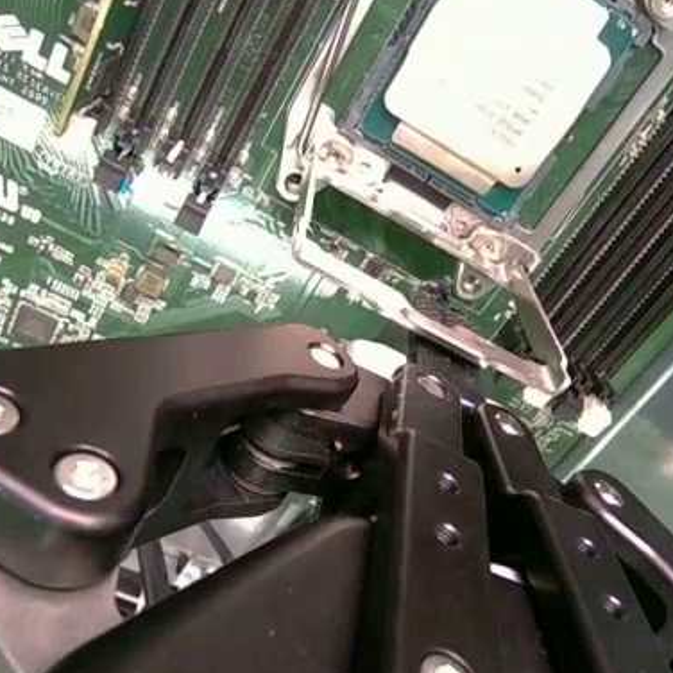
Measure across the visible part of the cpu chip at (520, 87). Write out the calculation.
Real size ≈ 4.3 cm
Edge pixels: (425, 22), (573, 124)
Apparent size = √((573 − 425)² + (124 − 22)²) = 180 px
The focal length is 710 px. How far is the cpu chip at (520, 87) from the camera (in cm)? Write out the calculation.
Depth = focal length × real size / apparent size = 710 × 4.3 / 180 = 17.0 cm
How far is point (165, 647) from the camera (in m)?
0.063
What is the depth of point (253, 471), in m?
0.111
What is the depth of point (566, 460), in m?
0.232
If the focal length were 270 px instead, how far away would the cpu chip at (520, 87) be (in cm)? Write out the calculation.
Depth = focal length × real size / apparent size = 270 × 4.3 / 180 = 6.5 cm
